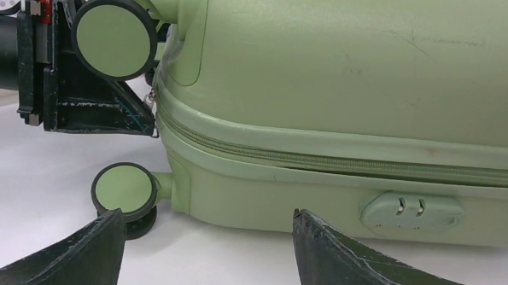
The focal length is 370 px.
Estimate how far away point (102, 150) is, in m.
0.427
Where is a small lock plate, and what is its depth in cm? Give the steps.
Position in the image: (408, 212)
Edges: (362, 210), (465, 213)
Size in the image = √((465 − 362)² + (213 − 210)²) = 103 px
Physical size ≈ 7.8 cm
Depth = focal length × physical size / size in the image = 370 × 7.8 / 103 = 28.0 cm
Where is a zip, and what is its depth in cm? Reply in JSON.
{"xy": [453, 175], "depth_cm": 26.7}
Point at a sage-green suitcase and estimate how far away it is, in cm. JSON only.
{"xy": [365, 88], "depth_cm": 22.9}
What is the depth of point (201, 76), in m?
0.242
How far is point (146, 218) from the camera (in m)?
0.331
